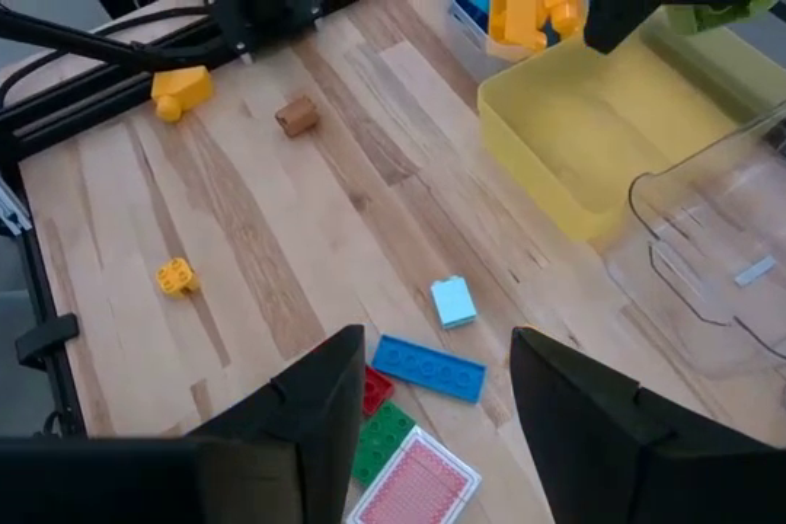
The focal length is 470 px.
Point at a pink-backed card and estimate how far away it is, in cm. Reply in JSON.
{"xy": [417, 481], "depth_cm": 36.9}
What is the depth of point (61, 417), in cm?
43.3
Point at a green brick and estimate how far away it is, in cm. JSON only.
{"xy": [383, 438], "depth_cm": 38.4}
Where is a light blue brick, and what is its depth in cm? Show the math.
Position in the image: (453, 300)
Edge pixels: (445, 279), (461, 325)
Size in the image = sqrt((461 - 445)^2 + (325 - 279)^2) = 49 px
Real size ≈ 4.4 cm
Distance = focal length * real size / size in the image = 470 * 4.4 / 49 = 42.2 cm
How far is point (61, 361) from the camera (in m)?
0.458
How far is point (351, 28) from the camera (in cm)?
62.8
